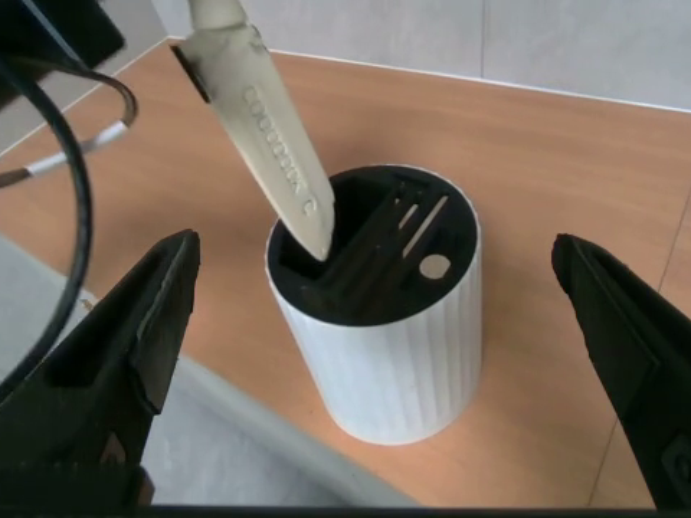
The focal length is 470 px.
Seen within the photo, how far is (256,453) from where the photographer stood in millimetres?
1214

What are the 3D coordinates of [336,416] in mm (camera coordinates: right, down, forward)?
(-8, 139, 412)

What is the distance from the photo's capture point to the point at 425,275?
0.298m

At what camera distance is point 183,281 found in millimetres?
110

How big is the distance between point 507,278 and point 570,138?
10.18 inches

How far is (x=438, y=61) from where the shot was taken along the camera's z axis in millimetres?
749

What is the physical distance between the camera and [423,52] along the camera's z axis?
2.454 ft

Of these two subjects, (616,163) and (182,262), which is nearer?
(182,262)

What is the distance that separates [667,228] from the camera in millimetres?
521

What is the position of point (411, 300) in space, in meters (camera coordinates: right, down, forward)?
(0.040, 0.025, 0.287)

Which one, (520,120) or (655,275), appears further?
(520,120)

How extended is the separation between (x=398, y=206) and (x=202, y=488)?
3.735 feet

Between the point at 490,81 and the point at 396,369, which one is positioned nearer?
the point at 396,369

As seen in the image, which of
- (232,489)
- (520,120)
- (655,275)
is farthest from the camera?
(232,489)

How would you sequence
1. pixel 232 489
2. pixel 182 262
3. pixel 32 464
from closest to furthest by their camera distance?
pixel 32 464, pixel 182 262, pixel 232 489

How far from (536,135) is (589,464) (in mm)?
441

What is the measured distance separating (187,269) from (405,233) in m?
0.225

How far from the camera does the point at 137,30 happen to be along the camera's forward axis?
40.05 inches

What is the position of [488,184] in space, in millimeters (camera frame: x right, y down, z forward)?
(187, -96, 609)

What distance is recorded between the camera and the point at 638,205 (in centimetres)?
54.8

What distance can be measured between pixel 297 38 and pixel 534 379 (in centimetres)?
72.6

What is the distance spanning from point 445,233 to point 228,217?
0.416 m

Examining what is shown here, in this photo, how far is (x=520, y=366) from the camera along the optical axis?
44.5 centimetres
